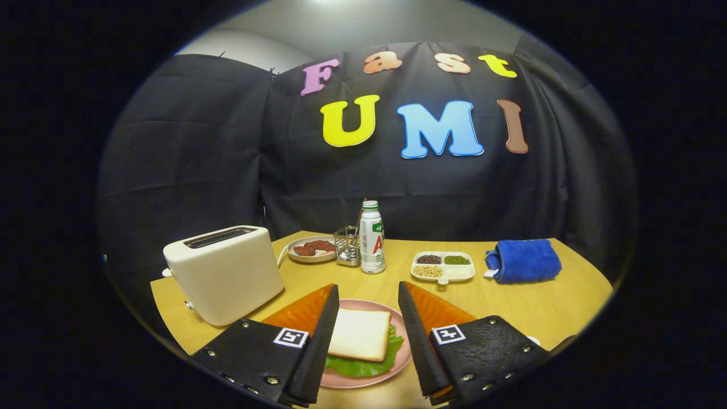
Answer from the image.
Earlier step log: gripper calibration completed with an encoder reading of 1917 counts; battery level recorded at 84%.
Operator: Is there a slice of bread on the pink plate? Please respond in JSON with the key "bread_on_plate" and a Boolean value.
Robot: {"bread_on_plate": true}
Operator: I need to know which of the folded blue towel at x=523, y=260 and pixel x=272, y=200 is farther from the camera. Answer in a sentence.
Robot: Depth comparison of the folded blue towel at x=523, y=260 and pixel x=272, y=200: the farther is pixel x=272, y=200.
Operator: Tell me the distance from the viewpoint to the cream toaster at x=225, y=274. Measure in centimeters. Answer in a sentence.
Robot: By my estimate, the cream toaster at x=225, y=274 is 22 centimetres from the camera.
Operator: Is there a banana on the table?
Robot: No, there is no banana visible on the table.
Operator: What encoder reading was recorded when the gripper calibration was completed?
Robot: 1917 counts
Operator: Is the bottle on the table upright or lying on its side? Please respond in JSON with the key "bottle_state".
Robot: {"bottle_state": "upright"}
